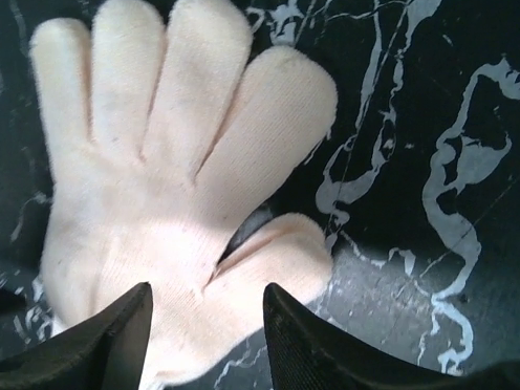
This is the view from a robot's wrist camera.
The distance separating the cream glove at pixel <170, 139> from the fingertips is 6.7 cm.
